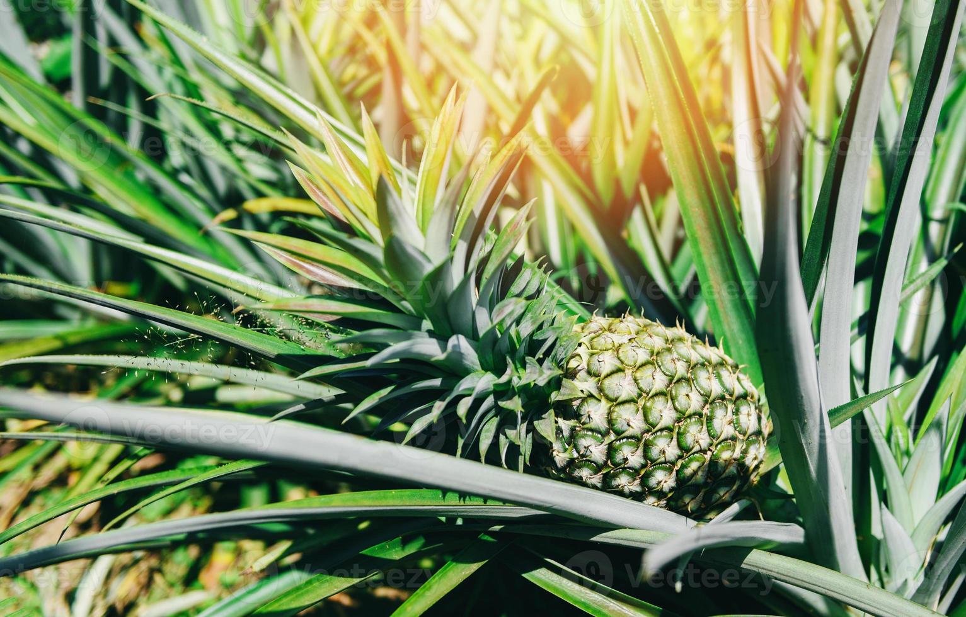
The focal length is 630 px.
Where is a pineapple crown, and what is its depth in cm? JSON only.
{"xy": [430, 291], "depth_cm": 33.7}
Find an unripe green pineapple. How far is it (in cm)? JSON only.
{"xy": [657, 416], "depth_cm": 37.2}
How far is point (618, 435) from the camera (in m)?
0.37
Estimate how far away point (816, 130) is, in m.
0.51
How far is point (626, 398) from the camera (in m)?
0.37
